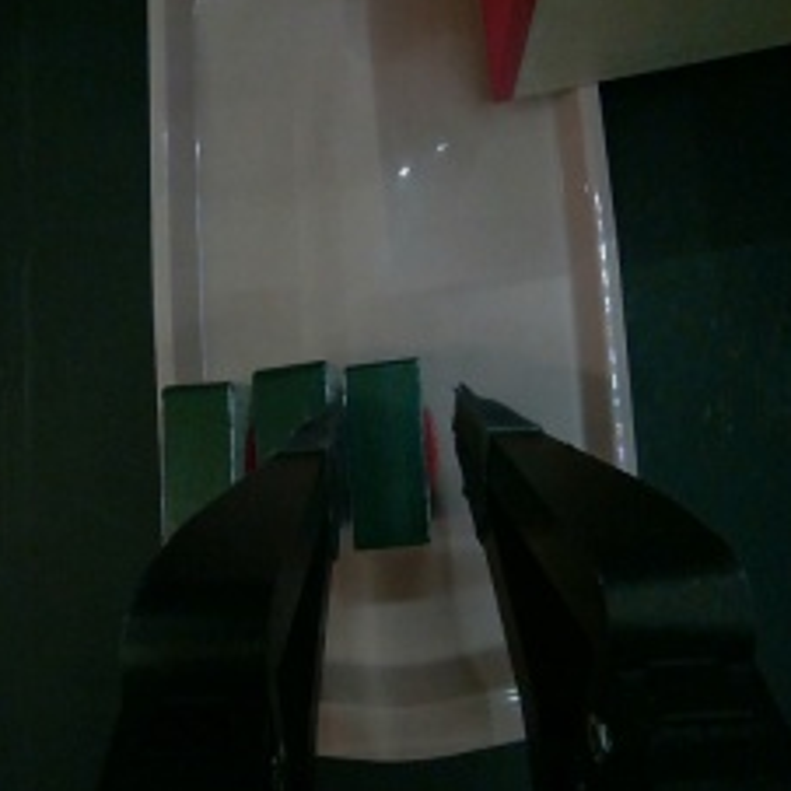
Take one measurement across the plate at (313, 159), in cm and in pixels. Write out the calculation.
True size ≈ 14.7 cm
Opposite edges: (154, 348), (622, 307)
Size in the image = sqrt((622 - 154)^2 + (348 - 307)^2) = 470 px
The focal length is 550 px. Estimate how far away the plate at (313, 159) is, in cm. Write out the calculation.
Distance = focal length * true size / size in the image = 550 * 14.7 / 470 = 17.2 cm
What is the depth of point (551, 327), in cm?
17.4
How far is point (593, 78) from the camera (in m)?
0.168
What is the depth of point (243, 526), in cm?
8.8
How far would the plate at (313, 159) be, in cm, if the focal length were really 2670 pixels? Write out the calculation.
Distance = focal length * true size / size in the image = 2670 * 14.7 / 470 = 83.5 cm
